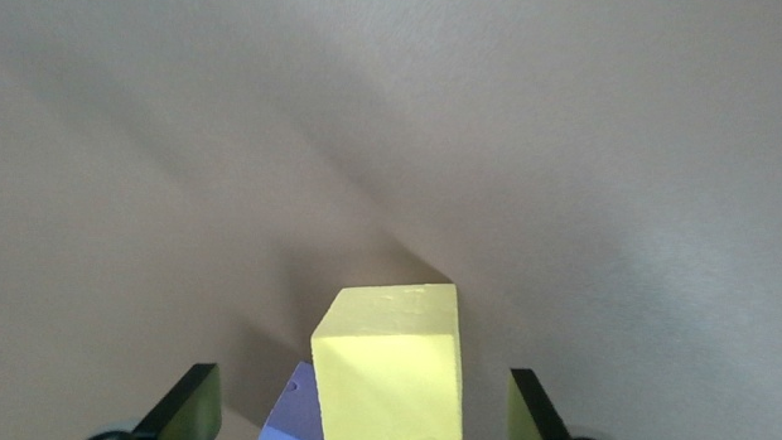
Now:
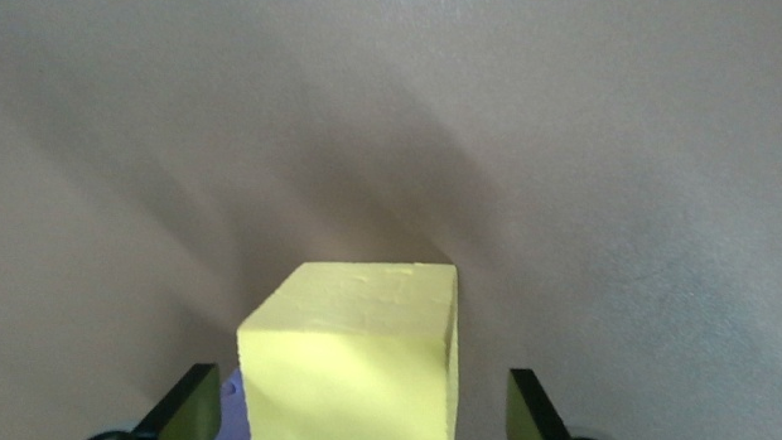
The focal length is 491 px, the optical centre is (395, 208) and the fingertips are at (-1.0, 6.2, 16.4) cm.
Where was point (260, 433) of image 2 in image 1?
[327, 410]
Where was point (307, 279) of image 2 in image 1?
[348, 300]
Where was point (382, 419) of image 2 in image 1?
[413, 393]
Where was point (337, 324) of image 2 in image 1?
[379, 329]
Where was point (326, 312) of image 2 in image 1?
[368, 322]
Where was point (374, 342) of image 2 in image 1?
[405, 339]
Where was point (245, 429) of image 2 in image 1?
[316, 408]
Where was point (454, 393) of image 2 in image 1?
[460, 376]
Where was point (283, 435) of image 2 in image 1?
[343, 410]
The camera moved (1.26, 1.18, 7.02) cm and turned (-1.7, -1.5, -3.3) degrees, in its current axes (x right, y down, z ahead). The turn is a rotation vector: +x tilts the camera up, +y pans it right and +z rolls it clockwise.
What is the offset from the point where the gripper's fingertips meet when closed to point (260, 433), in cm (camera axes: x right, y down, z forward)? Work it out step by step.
In image 1: (327, 410)
Lens distortion: small
With the camera's turn undone = (327, 410) rotated by (1.7, 1.5, 3.3) degrees = (330, 389)
Disparity in x = 330 - 260 = 70 px
Pixels from centre = 330 - 395 = -65 px
Depth = (focal length * move right - pixels from centre * move ahead) / disparity = (491 * 1.26 - (-65) * 7.02) / 70 = (618.66 - (-456.3)) / 70 = 1074.96 / 70 = 15.4 cm
Right of the camera = (x - centre x) * depth / focal length = (260 - 395) * 15.4 / 491 = -4.2 cm
Down from the camera = (y - centre y) * depth / focal length = (433 - 208) * 15.4 / 491 = 7.1 cm
Offset = (right, down, depth) - fingertips = (-4.2, 7.1, 15.4) - (-1.0, 6.2, 16.4) = (-3.2, 0.9, -1.0) cm
Is that point where the fingertips would close? maybe
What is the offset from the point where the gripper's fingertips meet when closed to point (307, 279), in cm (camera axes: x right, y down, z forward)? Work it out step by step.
In image 1: (348, 300)
Lens distortion: small
With the camera's turn undone = (348, 300) rotated by (1.7, 1.5, 3.3) degrees = (356, 282)
Disparity in x = 356 - 307 = 49 px
Pixels from centre = 356 - 395 = -39 px
Depth = (focal length * move right - pixels from centre * move ahead) / disparity = (491 * 1.26 - (-39) * 7.02) / 49 = (618.66 - (-273.78)) / 49 = 892.44 / 49 = 18.2 cm
Right of the camera = (x - centre x) * depth / focal length = (307 - 395) * 18.2 / 491 = -3.3 cm
Down from the camera = (y - centre y) * depth / focal length = (279 - 208) * 18.2 / 491 = 2.6 cm
Offset = (right, down, depth) - fingertips = (-3.3, 2.6, 18.2) - (-1.0, 6.2, 16.4) = (-2.3, -3.6, 1.8) cm
Is that point where the fingertips would close? no
